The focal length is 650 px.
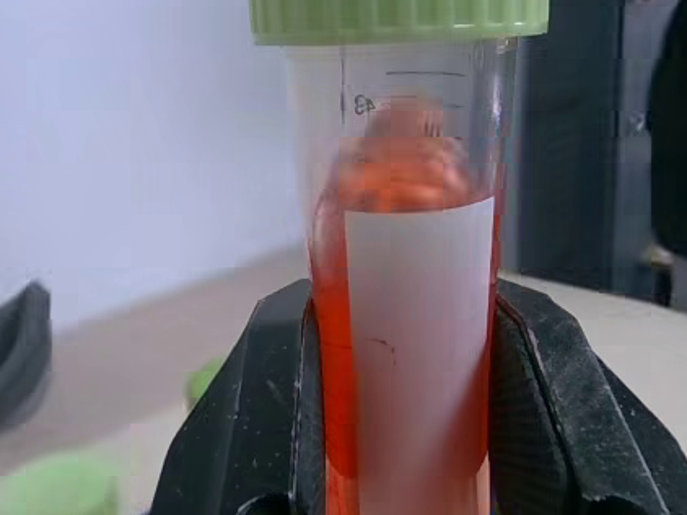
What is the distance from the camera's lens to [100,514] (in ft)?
0.608

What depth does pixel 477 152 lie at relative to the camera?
74mm

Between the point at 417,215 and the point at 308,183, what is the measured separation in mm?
15

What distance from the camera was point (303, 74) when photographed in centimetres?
7.4

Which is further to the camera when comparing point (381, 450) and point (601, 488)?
point (381, 450)

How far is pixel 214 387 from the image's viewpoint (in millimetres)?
70

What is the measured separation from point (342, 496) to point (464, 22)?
0.209ft

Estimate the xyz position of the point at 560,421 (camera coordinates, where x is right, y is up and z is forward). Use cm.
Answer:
(2.1, -1.6, 6.3)

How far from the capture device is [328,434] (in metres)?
0.090

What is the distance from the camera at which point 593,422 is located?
2.48 inches

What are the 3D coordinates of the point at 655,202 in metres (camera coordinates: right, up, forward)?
(0.351, 0.062, 0.730)

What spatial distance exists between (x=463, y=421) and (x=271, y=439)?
30mm

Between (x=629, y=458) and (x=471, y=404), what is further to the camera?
(x=471, y=404)

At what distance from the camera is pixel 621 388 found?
2.65 inches

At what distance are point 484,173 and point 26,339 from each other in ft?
1.447

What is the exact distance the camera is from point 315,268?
0.083m

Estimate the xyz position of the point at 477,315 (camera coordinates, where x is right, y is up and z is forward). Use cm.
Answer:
(1.6, -0.7, 7.9)

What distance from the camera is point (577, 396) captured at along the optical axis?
6.6cm

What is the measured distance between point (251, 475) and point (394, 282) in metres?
0.027
